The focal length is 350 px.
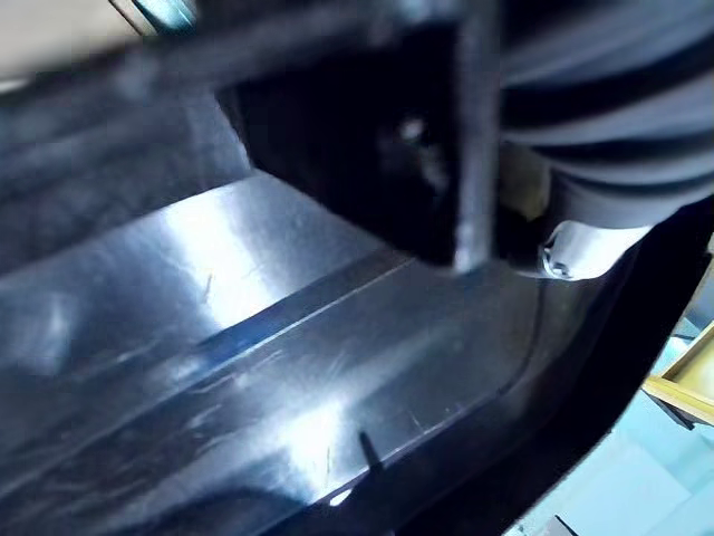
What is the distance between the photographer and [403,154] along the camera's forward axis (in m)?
0.063

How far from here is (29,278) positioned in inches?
3.12

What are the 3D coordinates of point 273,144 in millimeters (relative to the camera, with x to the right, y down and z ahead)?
(-19, -29, 71)

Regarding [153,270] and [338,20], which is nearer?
[338,20]

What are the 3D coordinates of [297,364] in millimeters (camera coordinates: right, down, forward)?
(-33, 37, 169)

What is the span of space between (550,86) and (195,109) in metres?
0.080

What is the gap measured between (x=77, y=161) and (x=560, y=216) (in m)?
0.106

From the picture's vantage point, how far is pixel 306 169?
0.072m

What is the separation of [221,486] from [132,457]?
0.064m

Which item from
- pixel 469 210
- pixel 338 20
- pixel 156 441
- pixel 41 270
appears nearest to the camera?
pixel 338 20

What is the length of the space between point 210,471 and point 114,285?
0.423 ft

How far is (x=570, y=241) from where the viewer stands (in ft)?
0.233

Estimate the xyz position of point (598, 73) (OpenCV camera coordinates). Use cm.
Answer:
(2.9, -2.7, 4.3)

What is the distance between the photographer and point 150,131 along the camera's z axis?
0.261 feet

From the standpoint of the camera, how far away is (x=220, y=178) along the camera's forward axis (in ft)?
0.263

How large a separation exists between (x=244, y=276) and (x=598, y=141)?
99mm

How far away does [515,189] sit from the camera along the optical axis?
74 millimetres

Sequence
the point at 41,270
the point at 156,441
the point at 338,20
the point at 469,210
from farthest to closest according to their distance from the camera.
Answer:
the point at 156,441 → the point at 41,270 → the point at 469,210 → the point at 338,20

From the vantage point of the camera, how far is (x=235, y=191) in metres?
0.082

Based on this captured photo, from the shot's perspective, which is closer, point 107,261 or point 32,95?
point 32,95

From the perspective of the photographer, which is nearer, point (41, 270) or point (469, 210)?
point (469, 210)

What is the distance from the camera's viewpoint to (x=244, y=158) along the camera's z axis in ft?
0.262

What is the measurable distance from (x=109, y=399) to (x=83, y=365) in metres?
0.038
